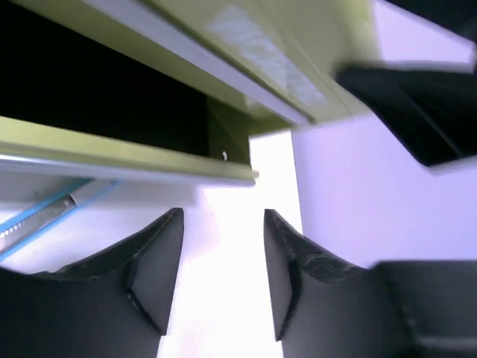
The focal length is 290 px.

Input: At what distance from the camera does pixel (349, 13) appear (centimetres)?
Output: 13
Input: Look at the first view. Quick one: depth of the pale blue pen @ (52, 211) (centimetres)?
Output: 20
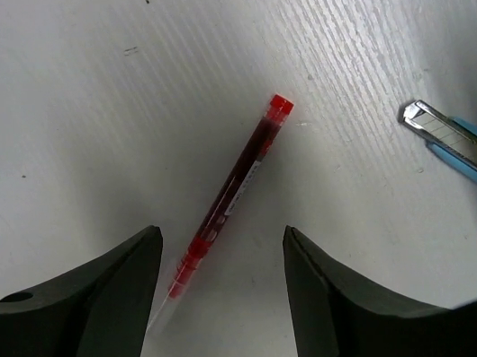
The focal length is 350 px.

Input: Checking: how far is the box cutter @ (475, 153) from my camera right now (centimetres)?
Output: 15
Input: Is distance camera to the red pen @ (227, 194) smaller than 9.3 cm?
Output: no
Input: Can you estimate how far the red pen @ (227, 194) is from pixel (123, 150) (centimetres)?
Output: 5
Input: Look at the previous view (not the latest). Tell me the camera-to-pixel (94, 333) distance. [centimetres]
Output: 6
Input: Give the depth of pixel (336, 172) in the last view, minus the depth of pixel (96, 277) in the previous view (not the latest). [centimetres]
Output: 10
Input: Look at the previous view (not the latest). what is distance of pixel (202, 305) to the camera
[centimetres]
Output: 32
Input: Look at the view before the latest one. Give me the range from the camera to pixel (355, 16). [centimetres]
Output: 13
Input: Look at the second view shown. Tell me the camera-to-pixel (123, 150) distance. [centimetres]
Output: 17
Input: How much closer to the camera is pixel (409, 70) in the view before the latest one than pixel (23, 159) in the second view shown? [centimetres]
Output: 4
